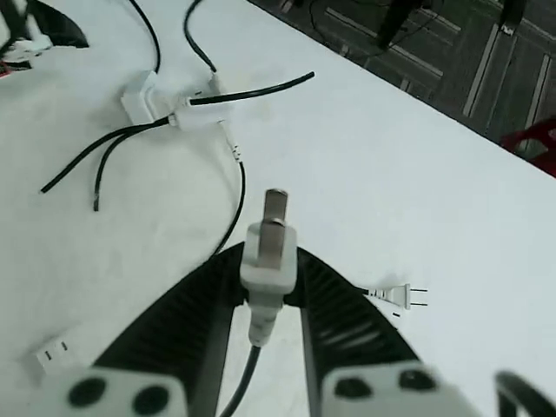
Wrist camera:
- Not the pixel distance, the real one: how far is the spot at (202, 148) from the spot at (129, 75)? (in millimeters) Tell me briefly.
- 107 mm
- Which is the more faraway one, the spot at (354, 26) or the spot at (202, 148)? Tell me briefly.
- The spot at (354, 26) is further away.
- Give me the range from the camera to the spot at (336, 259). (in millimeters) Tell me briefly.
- Somewhere near 371 mm.
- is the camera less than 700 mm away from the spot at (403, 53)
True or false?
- false
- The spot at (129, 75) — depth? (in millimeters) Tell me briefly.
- The depth is 397 mm.
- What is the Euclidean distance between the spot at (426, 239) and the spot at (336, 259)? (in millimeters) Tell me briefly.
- I get 97 mm.
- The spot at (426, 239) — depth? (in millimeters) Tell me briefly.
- 394 mm, roughly.
